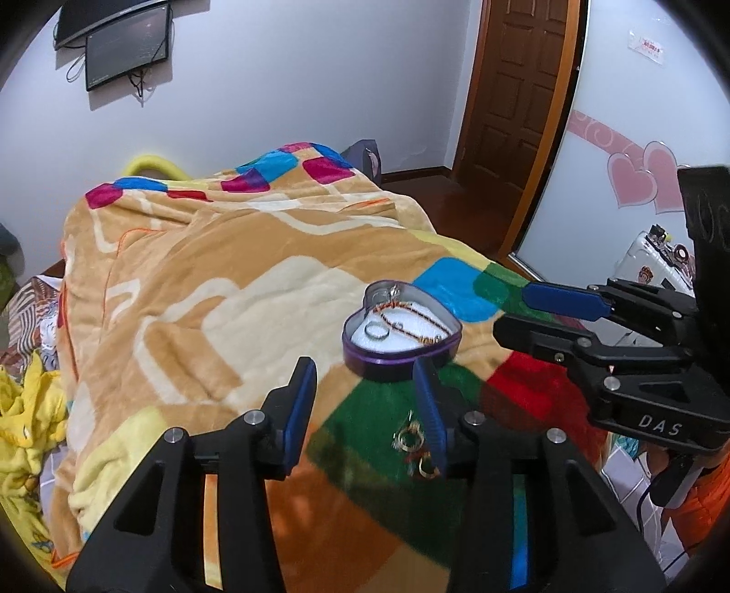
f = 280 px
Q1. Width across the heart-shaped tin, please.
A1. Just about 8.9cm.

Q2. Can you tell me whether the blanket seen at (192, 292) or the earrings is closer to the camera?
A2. Closer: the earrings

